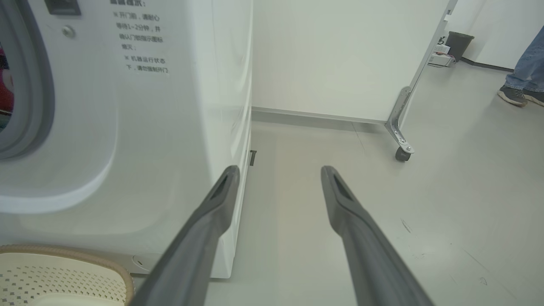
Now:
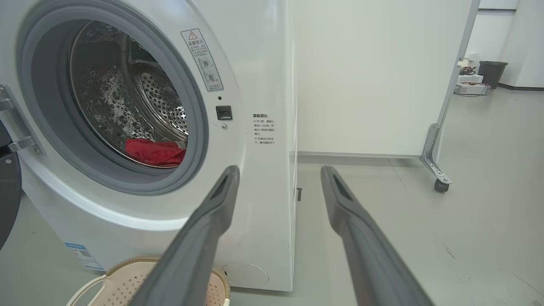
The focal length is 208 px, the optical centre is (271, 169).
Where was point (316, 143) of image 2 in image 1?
[276, 99]
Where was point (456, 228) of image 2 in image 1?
[413, 201]
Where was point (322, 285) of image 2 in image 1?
[268, 268]
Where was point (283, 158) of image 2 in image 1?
[191, 105]
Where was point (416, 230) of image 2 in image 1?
[373, 202]
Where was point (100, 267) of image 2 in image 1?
out of view
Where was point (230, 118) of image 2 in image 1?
[76, 12]
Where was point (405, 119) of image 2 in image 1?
[377, 78]
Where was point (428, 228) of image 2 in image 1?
[385, 200]
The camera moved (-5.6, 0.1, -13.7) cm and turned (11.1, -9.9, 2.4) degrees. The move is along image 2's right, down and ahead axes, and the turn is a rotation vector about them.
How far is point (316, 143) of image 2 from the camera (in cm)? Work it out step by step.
Match in image 1: (276, 99)
Lens distortion: small
With the camera's turn undone = (276, 99) rotated by (-11.1, 9.9, -2.4) degrees = (309, 140)
Parallax in x = 309 - 316 = -7 px, too small to triangulate
Depth by eye ~ 103.2 cm
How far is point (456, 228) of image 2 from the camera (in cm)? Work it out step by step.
Match in image 1: (413, 201)
Lens distortion: too large to triangulate
Depth by eye ~ 69.7 cm
